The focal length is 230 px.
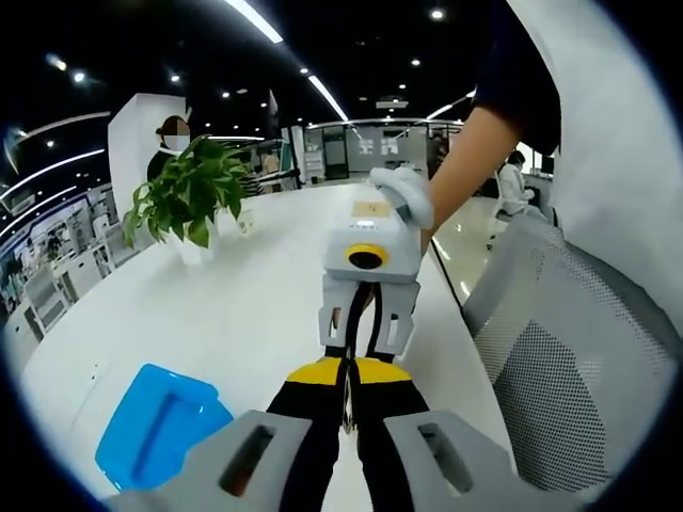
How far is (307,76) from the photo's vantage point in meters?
3.030

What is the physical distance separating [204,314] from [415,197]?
387 mm

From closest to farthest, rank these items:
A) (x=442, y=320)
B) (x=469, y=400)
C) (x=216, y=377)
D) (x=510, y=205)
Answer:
(x=469, y=400), (x=216, y=377), (x=442, y=320), (x=510, y=205)

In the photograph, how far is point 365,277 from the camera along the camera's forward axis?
0.598 ft

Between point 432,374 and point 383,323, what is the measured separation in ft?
0.348

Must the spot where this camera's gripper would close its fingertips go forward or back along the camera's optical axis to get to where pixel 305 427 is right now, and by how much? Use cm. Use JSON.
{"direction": "back", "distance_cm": 6.5}

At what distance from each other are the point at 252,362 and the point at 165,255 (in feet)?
2.312

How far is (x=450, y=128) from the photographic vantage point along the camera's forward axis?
478.9cm

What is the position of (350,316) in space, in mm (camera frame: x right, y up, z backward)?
(4, -50, -184)

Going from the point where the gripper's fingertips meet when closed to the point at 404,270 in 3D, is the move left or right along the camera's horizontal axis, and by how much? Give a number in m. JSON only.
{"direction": "right", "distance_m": 0.040}

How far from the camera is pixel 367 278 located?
18.4 cm

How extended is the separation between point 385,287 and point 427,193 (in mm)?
83

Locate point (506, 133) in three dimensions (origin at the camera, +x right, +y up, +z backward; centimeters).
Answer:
(20.4, 15.7, -20.1)

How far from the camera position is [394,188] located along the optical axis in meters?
0.153

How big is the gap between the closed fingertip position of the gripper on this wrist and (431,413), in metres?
0.067

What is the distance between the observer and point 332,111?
4737 millimetres

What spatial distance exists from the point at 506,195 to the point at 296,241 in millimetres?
2198

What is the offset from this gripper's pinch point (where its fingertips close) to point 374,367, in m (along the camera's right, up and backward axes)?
(0.010, 0.007, 0.019)

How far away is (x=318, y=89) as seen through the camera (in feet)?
11.836

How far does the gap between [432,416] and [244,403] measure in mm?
223

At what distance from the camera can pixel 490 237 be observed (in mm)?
2604

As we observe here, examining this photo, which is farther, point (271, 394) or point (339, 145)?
point (339, 145)

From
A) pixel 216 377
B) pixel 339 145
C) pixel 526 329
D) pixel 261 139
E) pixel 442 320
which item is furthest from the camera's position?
pixel 339 145

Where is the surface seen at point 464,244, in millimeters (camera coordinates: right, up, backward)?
(1453, 147, -2494)

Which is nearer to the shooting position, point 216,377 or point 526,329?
point 526,329

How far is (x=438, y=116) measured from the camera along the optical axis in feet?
16.238

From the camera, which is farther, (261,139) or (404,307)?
(261,139)
